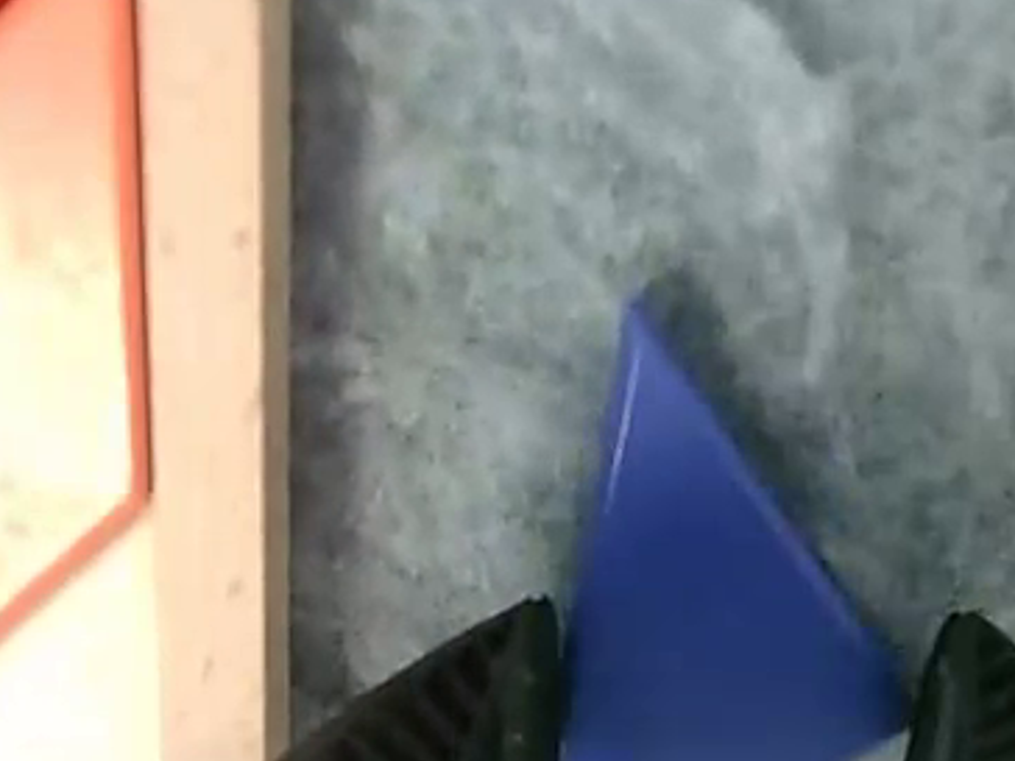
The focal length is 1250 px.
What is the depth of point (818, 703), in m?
0.12
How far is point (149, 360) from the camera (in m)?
0.11
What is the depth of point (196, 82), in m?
0.10
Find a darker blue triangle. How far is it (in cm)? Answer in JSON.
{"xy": [704, 656], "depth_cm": 11.5}
